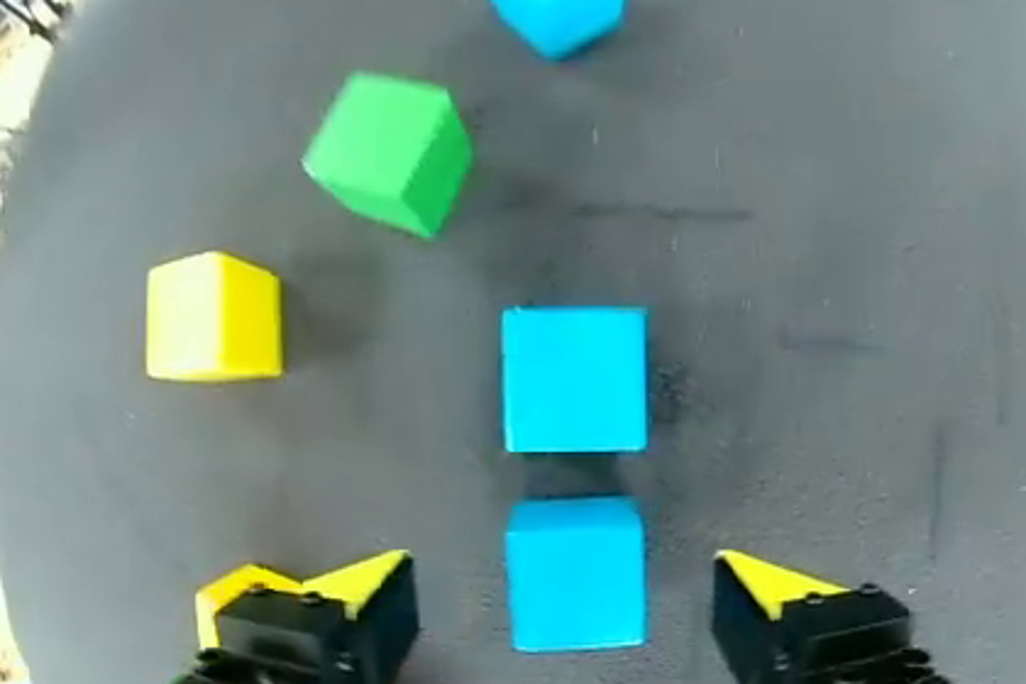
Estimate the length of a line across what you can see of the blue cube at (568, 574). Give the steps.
True span ≈ 3.0 cm
Edges: (506, 574), (646, 574)
Span in pixels = 646 − 506 = 140 px
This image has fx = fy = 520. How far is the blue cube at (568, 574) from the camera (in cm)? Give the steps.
Depth = focal length × true span ÷ span in pixels = 520 × 3.0 ÷ 140 = 11.1 cm
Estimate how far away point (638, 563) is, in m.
0.107
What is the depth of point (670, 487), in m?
0.137
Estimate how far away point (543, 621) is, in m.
0.107
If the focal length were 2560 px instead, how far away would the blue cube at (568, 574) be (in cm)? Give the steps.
Depth = focal length × true span ÷ span in pixels = 2560 × 3.0 ÷ 140 = 54.9 cm
